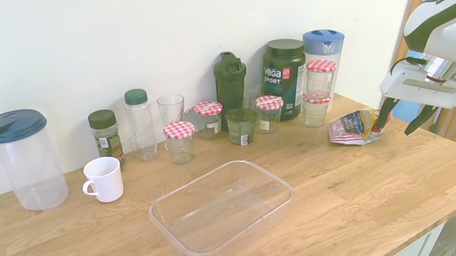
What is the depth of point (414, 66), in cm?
75.5
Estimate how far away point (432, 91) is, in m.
0.784
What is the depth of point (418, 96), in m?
0.792
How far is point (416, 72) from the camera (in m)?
0.751
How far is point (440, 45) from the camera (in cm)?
62.6
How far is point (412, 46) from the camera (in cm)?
65.3
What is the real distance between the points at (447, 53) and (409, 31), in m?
0.082
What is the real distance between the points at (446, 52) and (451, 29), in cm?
4.5
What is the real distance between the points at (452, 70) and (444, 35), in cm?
15.0
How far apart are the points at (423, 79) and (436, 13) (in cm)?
22.2
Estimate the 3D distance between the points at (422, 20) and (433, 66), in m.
0.163
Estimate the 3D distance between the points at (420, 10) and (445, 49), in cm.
8.8
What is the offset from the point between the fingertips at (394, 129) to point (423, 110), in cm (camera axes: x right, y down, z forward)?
5.2, -4.2, -4.1
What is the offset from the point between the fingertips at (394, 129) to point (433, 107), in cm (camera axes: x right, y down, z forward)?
6.2, -4.6, -6.1
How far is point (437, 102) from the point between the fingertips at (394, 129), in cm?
11.2
